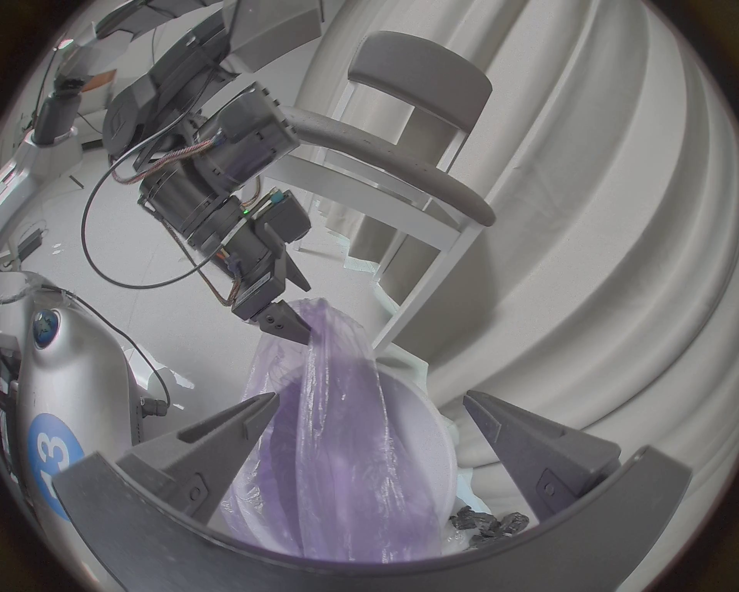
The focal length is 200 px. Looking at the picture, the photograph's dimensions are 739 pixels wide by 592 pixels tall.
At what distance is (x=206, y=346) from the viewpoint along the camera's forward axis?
36.2 cm

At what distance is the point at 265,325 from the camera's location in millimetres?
149

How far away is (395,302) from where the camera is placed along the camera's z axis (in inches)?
29.98

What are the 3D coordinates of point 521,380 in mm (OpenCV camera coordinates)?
(299, 164, 313)

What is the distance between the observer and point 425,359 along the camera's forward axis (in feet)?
1.838

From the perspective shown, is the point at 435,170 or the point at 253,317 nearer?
the point at 253,317

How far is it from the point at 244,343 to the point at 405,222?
1.407 ft

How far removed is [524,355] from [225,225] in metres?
0.443

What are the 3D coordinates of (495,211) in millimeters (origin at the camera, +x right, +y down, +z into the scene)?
(234, -158, 315)

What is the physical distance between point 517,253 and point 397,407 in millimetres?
357

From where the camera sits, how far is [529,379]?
305 mm

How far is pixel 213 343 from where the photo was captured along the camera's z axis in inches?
14.73

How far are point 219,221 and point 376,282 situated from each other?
70.5 cm

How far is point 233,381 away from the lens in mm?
344

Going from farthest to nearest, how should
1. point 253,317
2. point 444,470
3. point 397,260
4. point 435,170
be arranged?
point 397,260
point 435,170
point 444,470
point 253,317

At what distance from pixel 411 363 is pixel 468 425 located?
23.9 cm

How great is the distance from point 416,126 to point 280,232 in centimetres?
63.6

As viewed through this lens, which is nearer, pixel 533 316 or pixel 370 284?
pixel 533 316

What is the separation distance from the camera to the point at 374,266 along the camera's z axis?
2.746 feet

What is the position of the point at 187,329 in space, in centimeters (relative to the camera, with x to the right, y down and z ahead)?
(-42.8, 7.6, 36.0)

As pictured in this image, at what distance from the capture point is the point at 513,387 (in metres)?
0.328

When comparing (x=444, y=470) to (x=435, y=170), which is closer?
(x=444, y=470)

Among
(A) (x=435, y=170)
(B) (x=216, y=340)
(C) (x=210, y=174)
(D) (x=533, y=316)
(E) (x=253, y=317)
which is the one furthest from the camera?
(B) (x=216, y=340)
